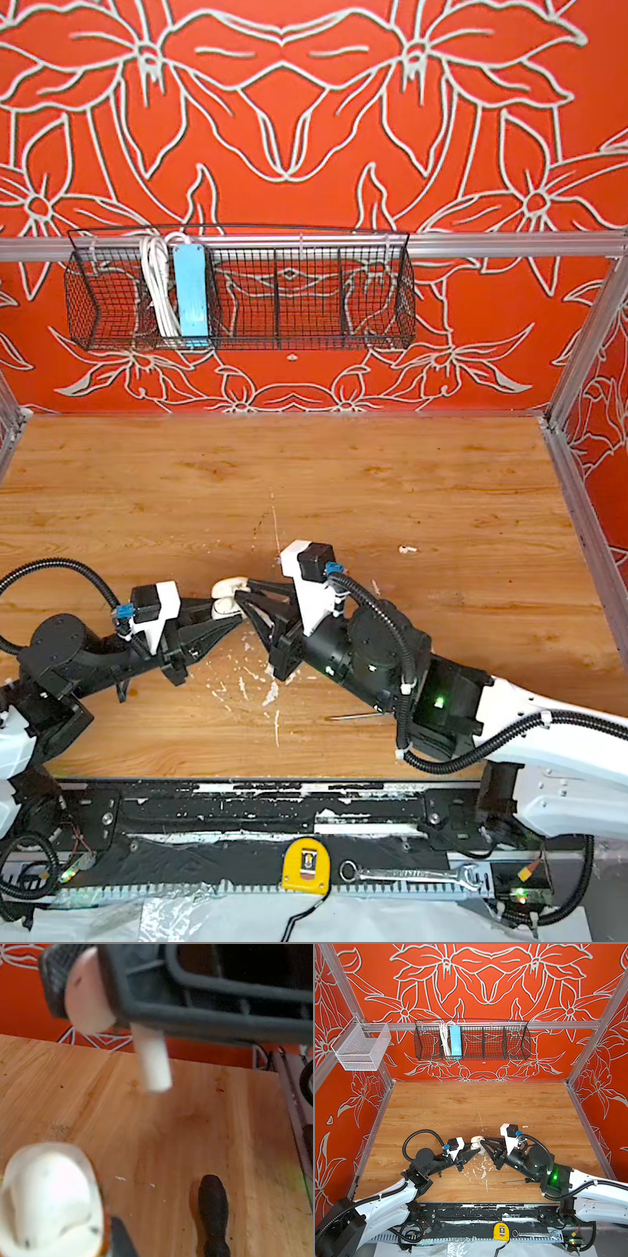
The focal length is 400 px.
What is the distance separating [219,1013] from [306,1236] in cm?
38.4

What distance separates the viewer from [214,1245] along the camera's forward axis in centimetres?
39.1

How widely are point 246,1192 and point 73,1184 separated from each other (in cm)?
41.3

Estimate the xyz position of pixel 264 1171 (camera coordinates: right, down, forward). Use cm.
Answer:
(10.6, 6.5, 49.9)

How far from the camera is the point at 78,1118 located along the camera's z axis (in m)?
0.54

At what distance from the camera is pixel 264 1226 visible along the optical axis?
1.433 ft

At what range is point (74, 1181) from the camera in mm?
75

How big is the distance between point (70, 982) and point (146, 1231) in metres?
0.36

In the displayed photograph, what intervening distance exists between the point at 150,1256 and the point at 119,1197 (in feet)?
0.22

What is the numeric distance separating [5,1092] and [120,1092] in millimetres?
170

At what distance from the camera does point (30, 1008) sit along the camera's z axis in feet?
2.56

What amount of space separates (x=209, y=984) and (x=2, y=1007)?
79.5 cm

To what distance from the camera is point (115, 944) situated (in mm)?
70

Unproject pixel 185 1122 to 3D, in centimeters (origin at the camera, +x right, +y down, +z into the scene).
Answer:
(3.0, 2.2, 56.1)

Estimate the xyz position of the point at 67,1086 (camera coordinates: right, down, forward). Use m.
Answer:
(-0.135, -0.019, 0.600)

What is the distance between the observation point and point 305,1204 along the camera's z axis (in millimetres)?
468

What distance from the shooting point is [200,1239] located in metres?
0.41

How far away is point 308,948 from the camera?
0.11 m
